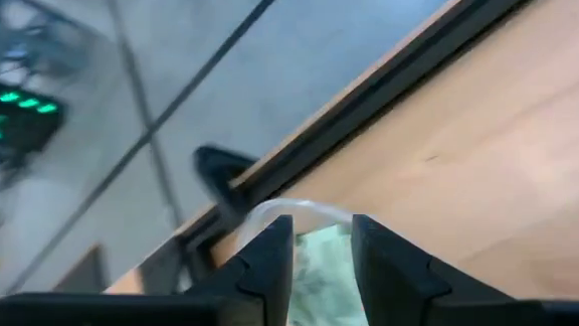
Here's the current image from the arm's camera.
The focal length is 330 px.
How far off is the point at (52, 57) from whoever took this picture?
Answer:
246.3 centimeters
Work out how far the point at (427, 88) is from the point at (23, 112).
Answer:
299.6 centimeters
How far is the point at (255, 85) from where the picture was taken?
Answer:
142.6 centimeters
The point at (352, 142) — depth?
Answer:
22.9 centimeters
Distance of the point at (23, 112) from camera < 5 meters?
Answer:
Yes
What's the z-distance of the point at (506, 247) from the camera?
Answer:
16.8 centimeters
